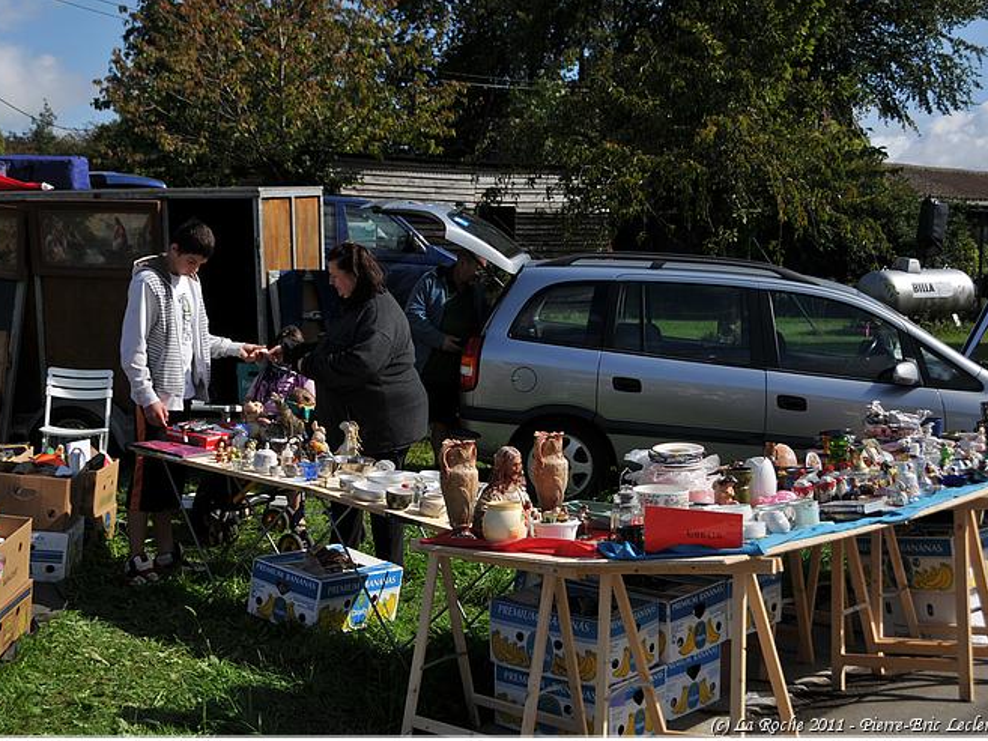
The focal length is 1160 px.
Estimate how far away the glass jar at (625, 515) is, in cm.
425.8
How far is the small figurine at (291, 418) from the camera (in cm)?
589.5
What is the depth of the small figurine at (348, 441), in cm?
560.2
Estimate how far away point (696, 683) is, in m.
4.629
